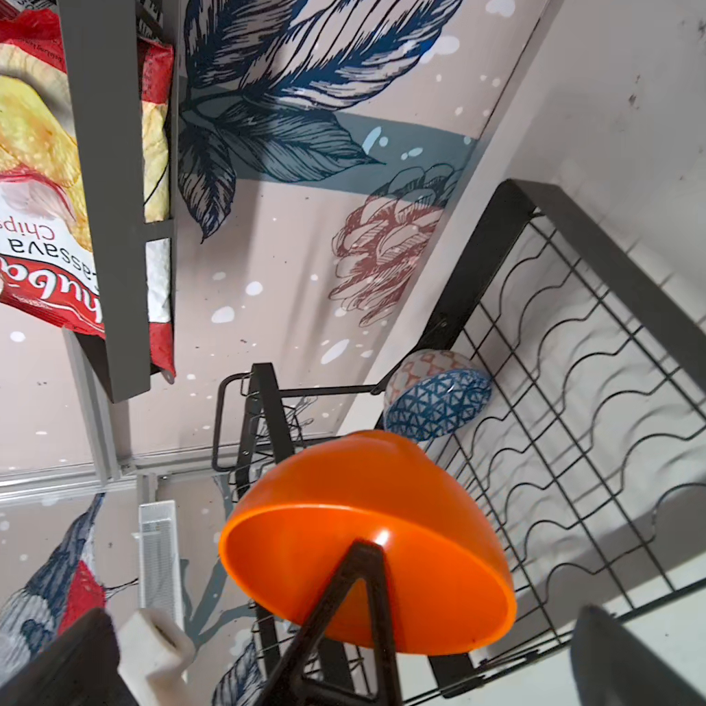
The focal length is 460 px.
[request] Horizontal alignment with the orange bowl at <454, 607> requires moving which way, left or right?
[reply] right
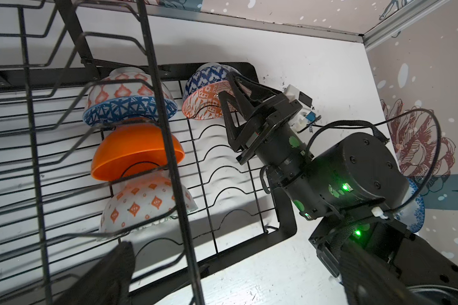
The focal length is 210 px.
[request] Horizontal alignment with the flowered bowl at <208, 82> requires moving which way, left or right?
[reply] left
